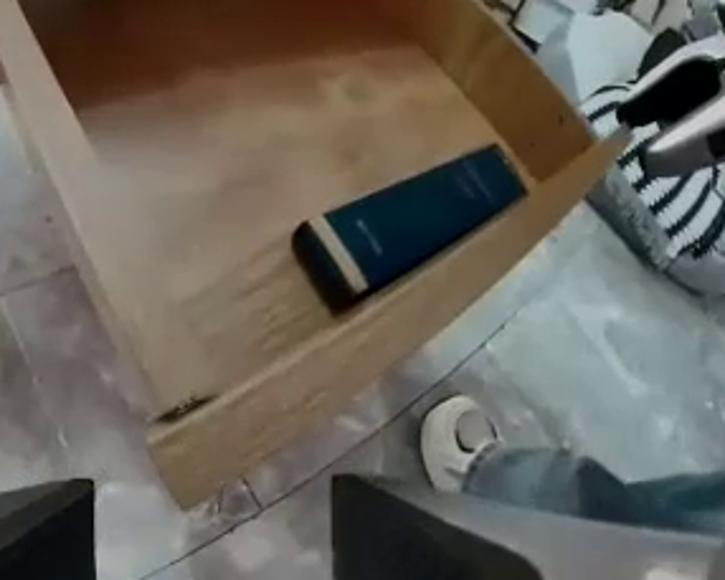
| pixel (x=74, y=467) range from camera | 0.30 m |
| farther one between pixel (x=21, y=219) and pixel (x=498, y=155) | Pixel (x=21, y=219) |
| estimated depth of pixel (x=39, y=24) | 0.15 m |
| distance to pixel (x=135, y=500) minus distance to pixel (x=259, y=310) | 0.14 m |
| Euclidean distance pixel (x=498, y=155) to pixel (x=39, y=24) | 0.31 m |
| pixel (x=411, y=3) distance from viewpoint | 0.31 m |
